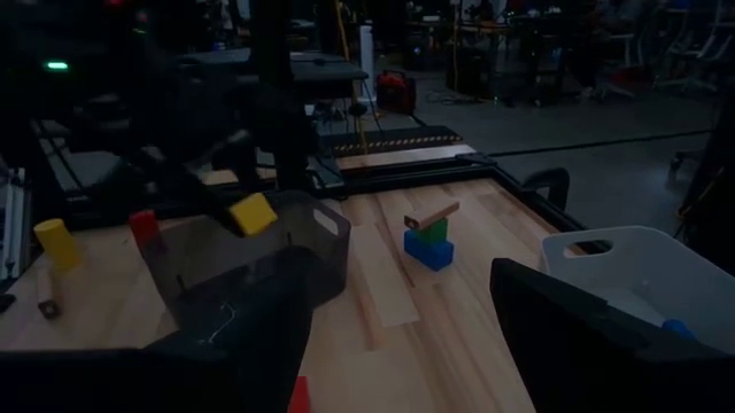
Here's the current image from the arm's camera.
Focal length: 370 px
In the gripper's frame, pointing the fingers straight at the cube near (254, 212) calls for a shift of 12.0 centimeters left and 7.1 centimeters down.
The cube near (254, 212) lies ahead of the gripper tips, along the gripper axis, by 22.7 centimeters.
